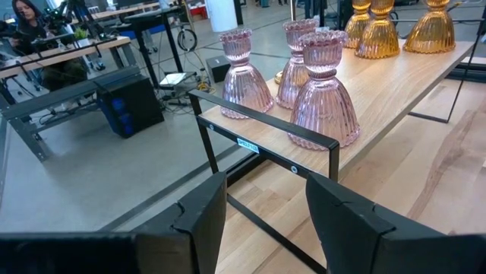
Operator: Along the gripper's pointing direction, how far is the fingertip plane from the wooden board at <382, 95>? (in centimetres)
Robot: 19.5 centimetres
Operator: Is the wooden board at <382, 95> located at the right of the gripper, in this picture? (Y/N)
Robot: Y
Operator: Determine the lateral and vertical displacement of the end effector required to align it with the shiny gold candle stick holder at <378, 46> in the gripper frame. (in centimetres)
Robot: right: 20.0 centimetres / up: 6.1 centimetres
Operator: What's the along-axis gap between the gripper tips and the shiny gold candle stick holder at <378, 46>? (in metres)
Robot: 0.318 metres
